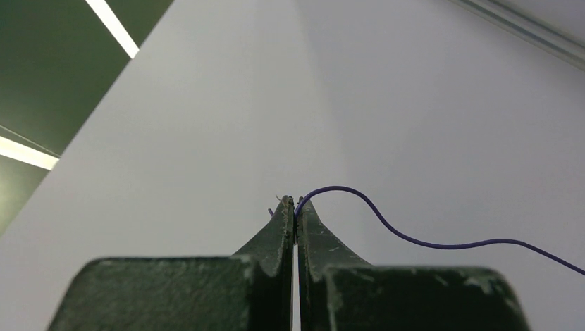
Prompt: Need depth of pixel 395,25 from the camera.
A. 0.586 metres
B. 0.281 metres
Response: A. 0.586 metres

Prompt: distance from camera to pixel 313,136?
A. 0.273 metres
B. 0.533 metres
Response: B. 0.533 metres

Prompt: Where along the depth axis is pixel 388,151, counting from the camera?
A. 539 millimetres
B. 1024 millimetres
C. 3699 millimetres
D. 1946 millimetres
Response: A. 539 millimetres

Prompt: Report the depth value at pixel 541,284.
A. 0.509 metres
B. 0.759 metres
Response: A. 0.509 metres

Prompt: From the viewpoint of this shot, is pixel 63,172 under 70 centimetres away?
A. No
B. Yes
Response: B. Yes

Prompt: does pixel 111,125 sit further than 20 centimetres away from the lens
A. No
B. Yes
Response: B. Yes

